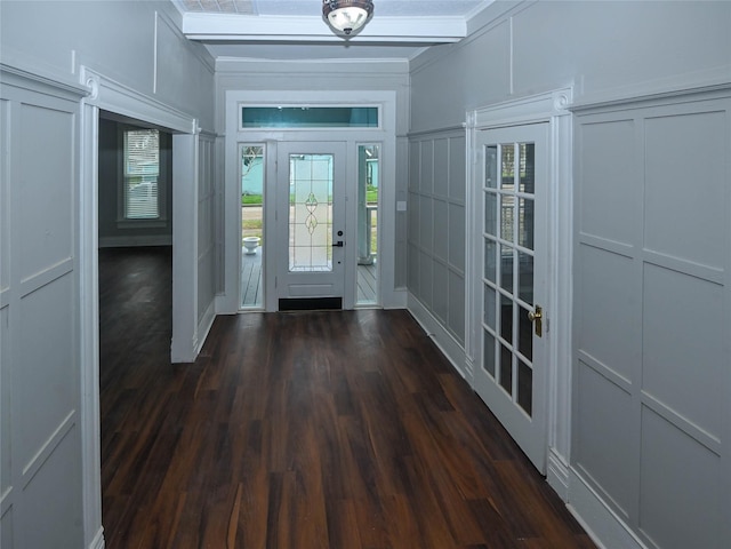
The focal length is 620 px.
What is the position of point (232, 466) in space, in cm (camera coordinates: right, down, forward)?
(-77, 110, 359)

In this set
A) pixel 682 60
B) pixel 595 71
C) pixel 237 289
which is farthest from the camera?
pixel 237 289

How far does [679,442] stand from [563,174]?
1455 millimetres

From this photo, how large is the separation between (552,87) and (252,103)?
466cm

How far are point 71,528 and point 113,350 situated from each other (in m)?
3.69

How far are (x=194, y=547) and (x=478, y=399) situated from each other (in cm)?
247

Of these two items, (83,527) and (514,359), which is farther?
(514,359)

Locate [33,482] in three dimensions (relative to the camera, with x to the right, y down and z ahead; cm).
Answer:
(-108, 68, 203)

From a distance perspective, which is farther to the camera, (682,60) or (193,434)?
(193,434)

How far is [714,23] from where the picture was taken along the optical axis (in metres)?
1.99

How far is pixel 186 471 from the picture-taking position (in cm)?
351

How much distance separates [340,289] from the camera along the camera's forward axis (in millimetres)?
7645

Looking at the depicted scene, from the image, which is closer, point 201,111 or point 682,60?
point 682,60

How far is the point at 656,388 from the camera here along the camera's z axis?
2.40 metres

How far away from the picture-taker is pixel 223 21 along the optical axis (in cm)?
494

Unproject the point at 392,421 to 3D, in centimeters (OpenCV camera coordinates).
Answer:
(18, 101, 426)

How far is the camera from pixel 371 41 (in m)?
5.37

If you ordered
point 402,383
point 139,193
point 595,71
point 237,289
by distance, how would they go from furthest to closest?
point 139,193 > point 237,289 > point 402,383 > point 595,71

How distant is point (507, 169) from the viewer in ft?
13.1

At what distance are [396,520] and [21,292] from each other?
2.01m

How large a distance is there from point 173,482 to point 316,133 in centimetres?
486

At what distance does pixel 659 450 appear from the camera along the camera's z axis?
2389 millimetres

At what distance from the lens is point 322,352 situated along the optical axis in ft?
19.2
